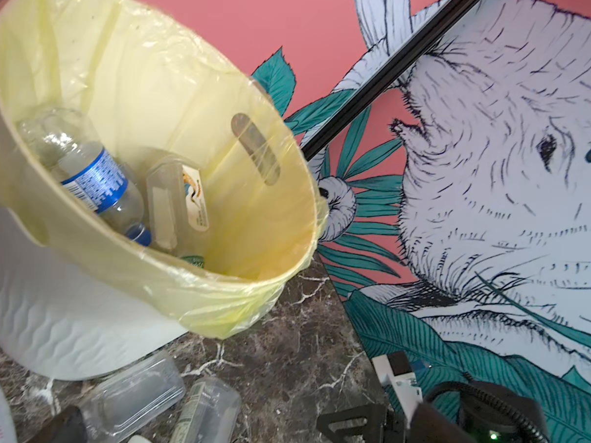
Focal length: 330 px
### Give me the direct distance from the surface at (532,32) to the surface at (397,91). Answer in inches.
9.3 inches

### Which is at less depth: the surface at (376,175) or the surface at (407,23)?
the surface at (407,23)

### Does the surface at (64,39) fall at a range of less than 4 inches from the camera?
no

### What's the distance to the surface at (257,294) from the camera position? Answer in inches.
8.5 inches

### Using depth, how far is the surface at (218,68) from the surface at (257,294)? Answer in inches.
9.5 inches

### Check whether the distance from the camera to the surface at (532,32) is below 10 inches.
no

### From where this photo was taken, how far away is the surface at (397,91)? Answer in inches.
32.0 inches

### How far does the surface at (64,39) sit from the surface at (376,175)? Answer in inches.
27.9 inches

